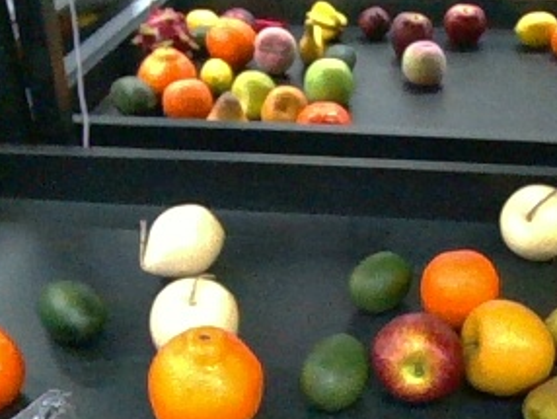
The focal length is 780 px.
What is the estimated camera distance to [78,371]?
2.415 feet

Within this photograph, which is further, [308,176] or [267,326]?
[308,176]

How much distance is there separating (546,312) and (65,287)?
492mm

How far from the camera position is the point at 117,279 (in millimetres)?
872

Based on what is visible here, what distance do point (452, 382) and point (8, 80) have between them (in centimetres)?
68.2

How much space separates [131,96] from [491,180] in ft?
2.043

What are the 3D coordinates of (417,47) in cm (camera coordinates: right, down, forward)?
(25.3, -29.1, 140.5)

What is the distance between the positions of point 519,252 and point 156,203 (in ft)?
1.510

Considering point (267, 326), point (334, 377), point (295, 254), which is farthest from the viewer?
point (295, 254)

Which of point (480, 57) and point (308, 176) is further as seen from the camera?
point (480, 57)

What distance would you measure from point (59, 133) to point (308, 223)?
1.228ft

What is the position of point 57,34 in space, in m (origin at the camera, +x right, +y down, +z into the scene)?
(-0.288, -0.229, 1.044)

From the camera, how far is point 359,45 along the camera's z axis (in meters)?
1.620

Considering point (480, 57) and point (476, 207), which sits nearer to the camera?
point (476, 207)

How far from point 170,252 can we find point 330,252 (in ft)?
0.612

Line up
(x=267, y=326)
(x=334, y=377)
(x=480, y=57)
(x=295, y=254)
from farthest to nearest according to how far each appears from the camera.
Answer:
1. (x=480, y=57)
2. (x=295, y=254)
3. (x=267, y=326)
4. (x=334, y=377)

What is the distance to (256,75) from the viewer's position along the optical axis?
128.7 cm

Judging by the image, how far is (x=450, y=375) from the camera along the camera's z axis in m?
0.658

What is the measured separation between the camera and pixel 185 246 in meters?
0.842

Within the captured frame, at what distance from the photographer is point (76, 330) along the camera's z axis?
753 millimetres

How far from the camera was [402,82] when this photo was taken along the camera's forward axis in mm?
1428

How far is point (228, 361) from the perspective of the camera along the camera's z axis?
24.66 inches

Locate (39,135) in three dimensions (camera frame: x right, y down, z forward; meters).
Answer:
(-0.324, -0.100, 1.083)
